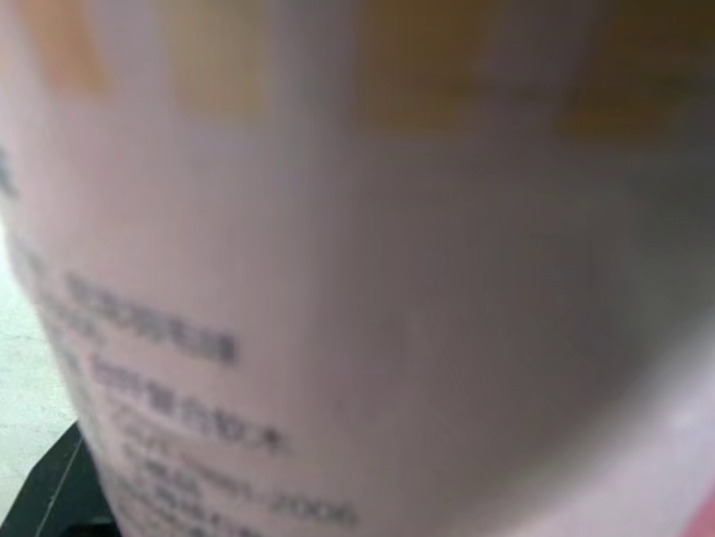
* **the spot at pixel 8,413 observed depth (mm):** 117
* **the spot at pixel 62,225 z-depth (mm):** 62
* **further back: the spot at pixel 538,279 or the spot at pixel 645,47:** spot at pixel 645,47
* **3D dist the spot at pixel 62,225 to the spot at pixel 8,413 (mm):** 76
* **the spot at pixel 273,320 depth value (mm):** 50
